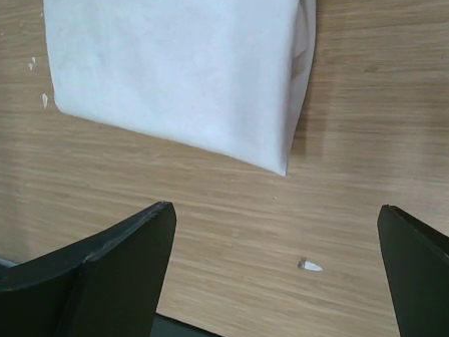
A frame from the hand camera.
fingertips → the white cloth @ [180, 23] - 19 centimetres
